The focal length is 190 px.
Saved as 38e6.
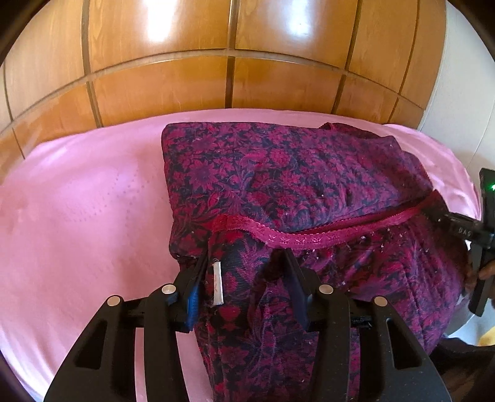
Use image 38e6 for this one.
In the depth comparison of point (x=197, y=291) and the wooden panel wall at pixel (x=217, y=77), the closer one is point (x=197, y=291).
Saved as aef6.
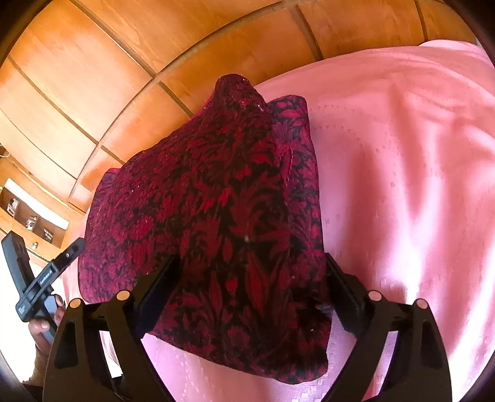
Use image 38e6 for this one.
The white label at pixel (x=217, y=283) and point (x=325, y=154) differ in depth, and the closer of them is the white label at pixel (x=217, y=283).
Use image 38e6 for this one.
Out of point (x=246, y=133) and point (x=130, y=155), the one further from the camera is point (x=130, y=155).
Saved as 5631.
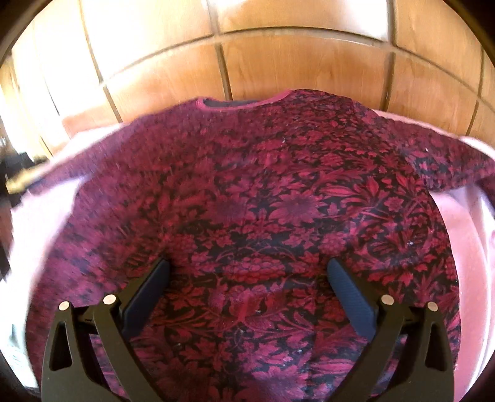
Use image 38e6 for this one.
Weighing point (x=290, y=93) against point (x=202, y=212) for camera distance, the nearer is point (x=202, y=212).
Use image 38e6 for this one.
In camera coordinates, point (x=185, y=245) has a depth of 13cm.
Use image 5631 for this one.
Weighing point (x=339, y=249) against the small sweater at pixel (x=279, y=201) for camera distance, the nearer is point (x=339, y=249).
